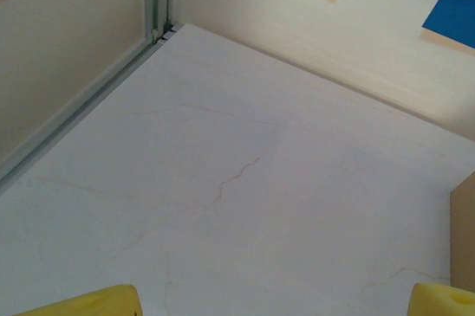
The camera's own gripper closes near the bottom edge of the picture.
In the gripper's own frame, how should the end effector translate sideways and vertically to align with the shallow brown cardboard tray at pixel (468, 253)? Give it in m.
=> Right 0.218 m, then down 0.170 m.
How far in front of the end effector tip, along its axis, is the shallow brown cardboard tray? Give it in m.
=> 0.233 m.
